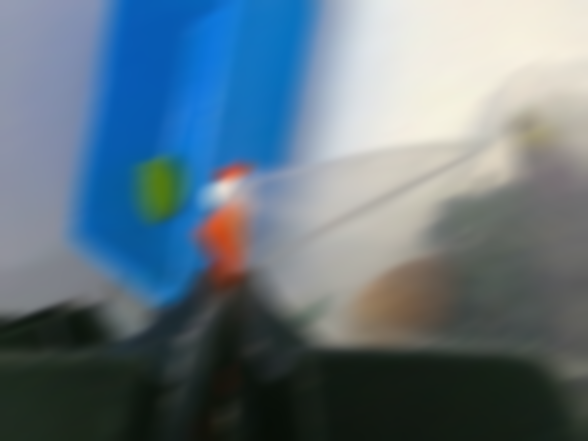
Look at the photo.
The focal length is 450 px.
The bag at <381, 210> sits 394 millimeters from the camera.
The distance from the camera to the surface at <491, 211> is 346 millimeters.
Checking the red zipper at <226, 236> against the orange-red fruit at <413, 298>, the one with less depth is the red zipper.
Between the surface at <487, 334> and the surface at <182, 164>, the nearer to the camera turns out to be the surface at <487, 334>.
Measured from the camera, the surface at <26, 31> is 570 millimeters away.
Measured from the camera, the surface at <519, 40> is 349 millimeters away.
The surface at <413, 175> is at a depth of 390 millimeters.
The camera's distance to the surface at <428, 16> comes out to 400 millimeters.
